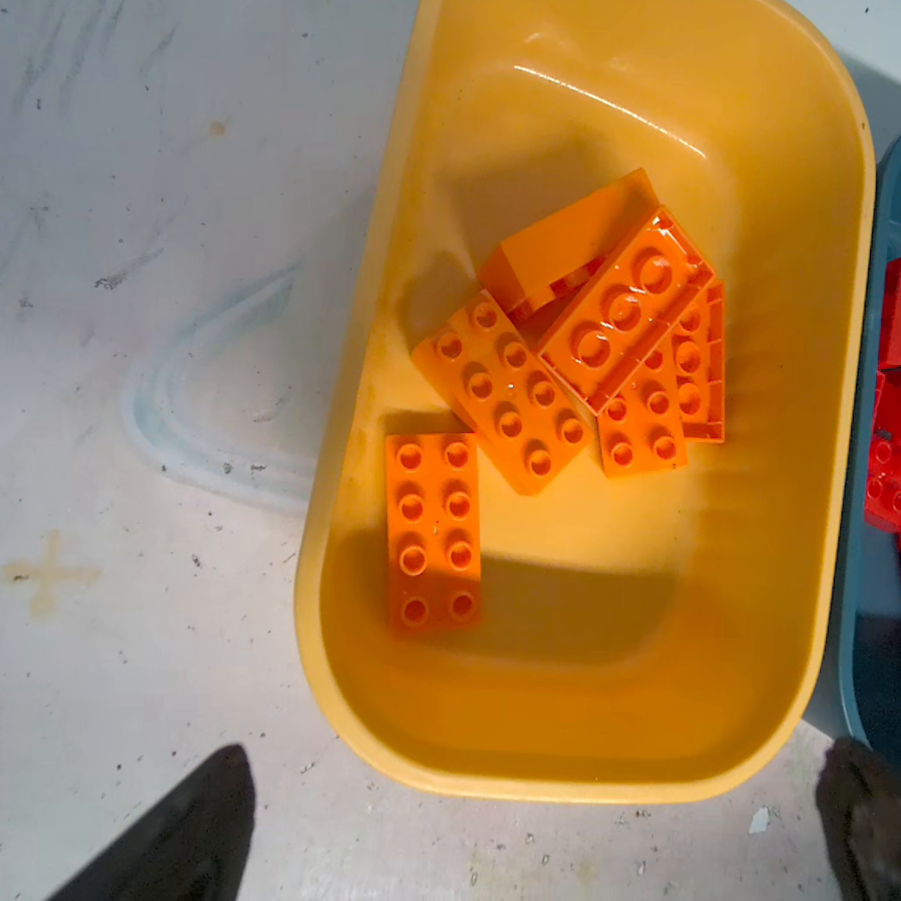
(1) If the frame were rotated by two half-turns, where would the orange brick at <616, 321> sit relative to the orange lego at <478, 364>, left or right?
Solution: right
(2) Which of the orange lego at <478, 364> or the orange brick at <616, 321> does not have the other one to its left, from the camera's view?
Solution: the orange lego
